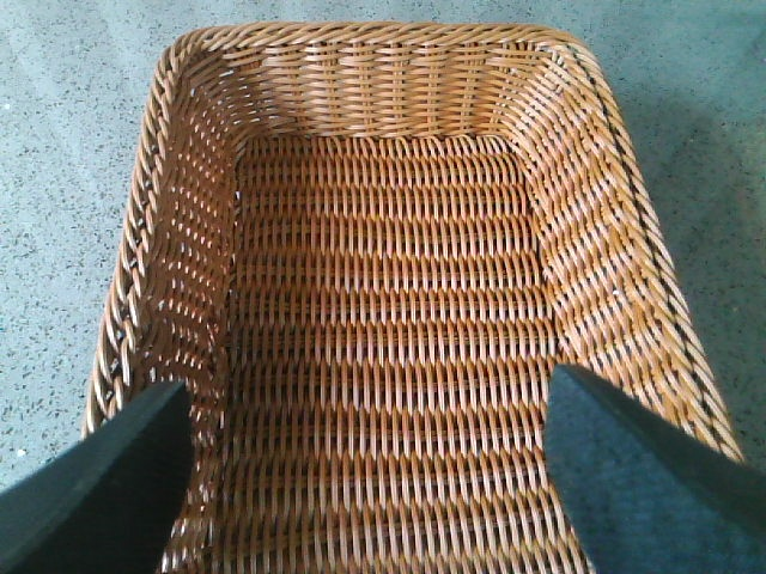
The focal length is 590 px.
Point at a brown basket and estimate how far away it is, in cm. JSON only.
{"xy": [387, 220], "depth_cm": 33.8}
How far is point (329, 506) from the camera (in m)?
0.264
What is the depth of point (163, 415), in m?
0.093
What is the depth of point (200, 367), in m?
0.277
